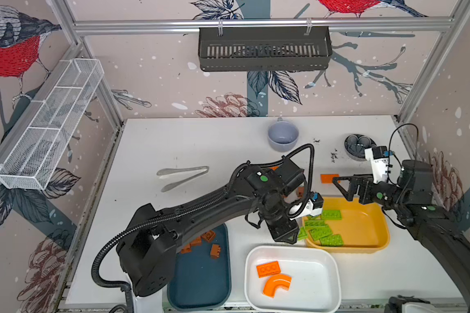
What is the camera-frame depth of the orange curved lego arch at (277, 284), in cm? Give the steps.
Physical span ~ 8.9 cm
Edges: (262, 290), (292, 278)
Apparent span = sqrt((292 - 262)**2 + (290 - 278)**2) = 32 px
Focal length ~ 300 px
Distance = focal length * physical span / apparent span = 300 * 8.9 / 32 = 83.4 cm
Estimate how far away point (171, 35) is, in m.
1.02
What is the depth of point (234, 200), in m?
0.54
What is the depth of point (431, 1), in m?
0.92
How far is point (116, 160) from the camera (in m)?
1.13
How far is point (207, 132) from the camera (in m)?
1.26
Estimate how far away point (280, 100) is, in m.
1.24
